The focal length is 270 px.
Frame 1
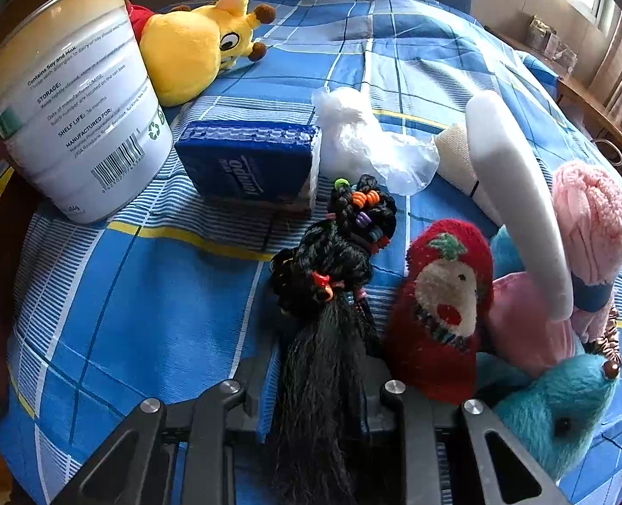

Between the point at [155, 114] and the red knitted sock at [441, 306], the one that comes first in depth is the red knitted sock at [441, 306].
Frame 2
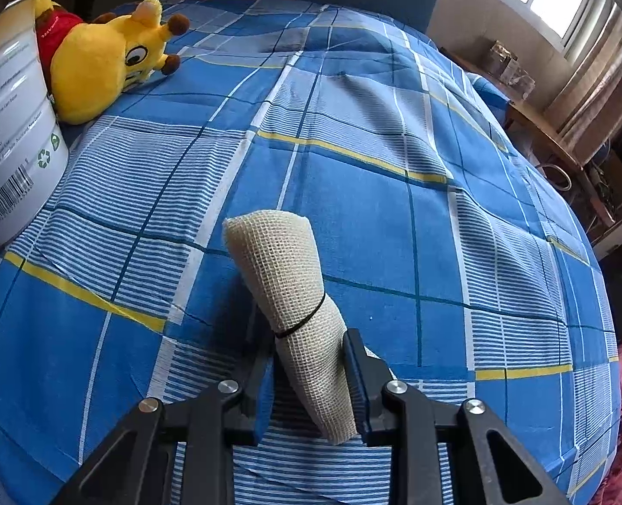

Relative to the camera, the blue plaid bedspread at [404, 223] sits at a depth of 0.177 metres.
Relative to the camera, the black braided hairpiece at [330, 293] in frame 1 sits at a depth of 0.109 metres.
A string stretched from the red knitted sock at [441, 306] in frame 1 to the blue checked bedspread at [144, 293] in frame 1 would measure 0.151 metres.
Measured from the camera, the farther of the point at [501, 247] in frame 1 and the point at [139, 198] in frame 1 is the point at [139, 198] in frame 1.
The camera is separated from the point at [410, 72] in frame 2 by 0.277 metres.
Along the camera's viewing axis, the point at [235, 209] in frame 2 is 0.154 metres out.
